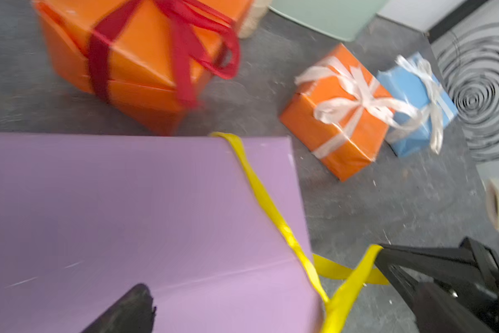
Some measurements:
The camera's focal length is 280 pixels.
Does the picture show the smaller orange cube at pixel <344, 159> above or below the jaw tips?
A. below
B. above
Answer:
B
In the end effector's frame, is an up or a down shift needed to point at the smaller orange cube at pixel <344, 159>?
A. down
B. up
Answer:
A
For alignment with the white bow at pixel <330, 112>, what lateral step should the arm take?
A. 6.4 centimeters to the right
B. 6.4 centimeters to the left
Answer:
A
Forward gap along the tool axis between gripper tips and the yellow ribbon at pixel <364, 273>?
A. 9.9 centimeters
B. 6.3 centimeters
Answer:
A
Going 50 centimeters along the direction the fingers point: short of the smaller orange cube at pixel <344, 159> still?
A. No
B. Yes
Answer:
A
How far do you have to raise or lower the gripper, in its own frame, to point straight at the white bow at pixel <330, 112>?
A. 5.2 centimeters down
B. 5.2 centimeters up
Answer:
A
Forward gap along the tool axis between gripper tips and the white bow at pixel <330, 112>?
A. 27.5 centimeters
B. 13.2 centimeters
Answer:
A
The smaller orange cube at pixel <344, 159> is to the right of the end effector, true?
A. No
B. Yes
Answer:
B
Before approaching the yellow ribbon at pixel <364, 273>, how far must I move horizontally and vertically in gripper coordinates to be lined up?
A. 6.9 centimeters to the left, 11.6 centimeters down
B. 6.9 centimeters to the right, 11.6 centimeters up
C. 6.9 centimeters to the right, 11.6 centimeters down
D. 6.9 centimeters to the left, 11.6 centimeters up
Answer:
C
